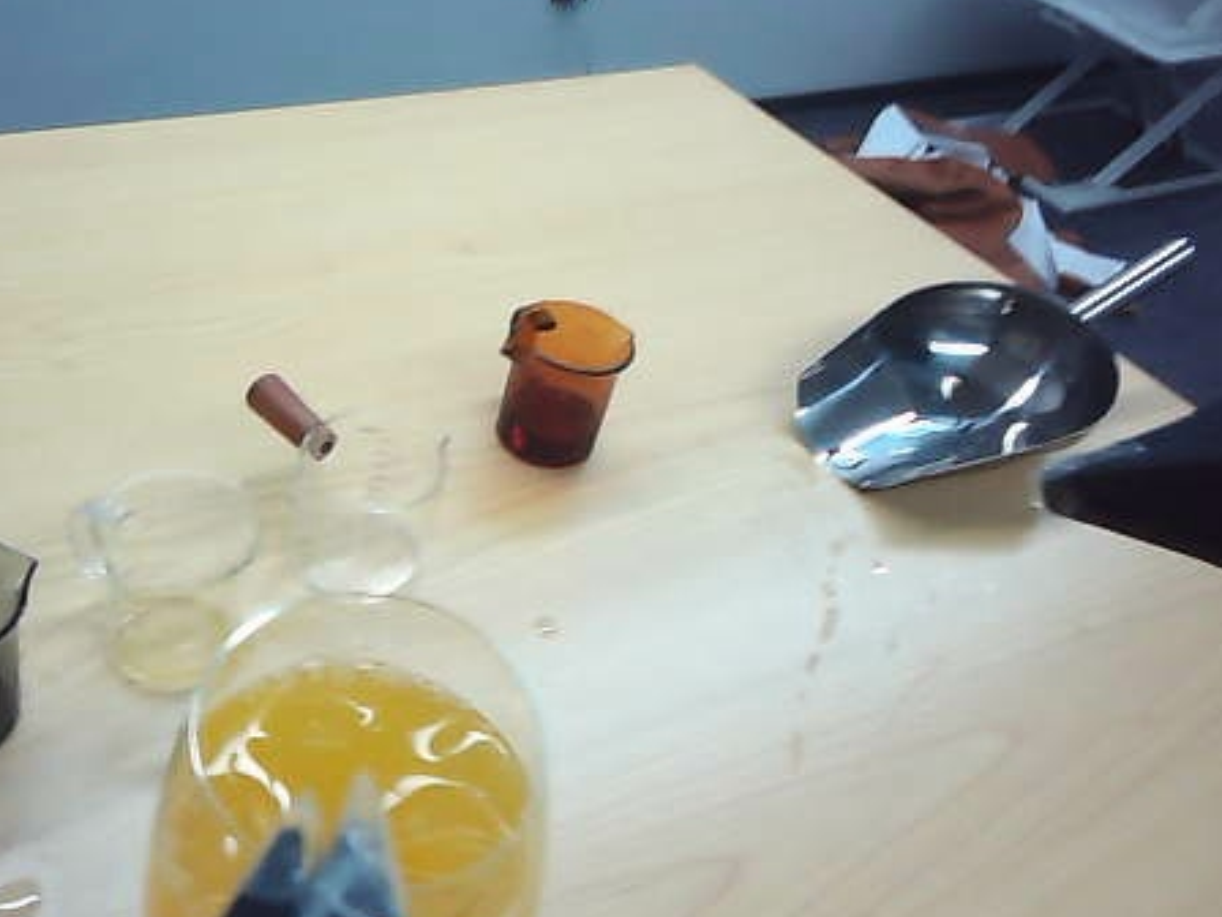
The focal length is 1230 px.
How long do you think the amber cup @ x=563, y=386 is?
81 millimetres
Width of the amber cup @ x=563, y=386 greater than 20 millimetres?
yes
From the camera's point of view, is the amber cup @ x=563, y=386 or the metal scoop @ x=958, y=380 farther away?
the metal scoop
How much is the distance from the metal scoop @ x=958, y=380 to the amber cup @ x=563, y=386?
261 millimetres
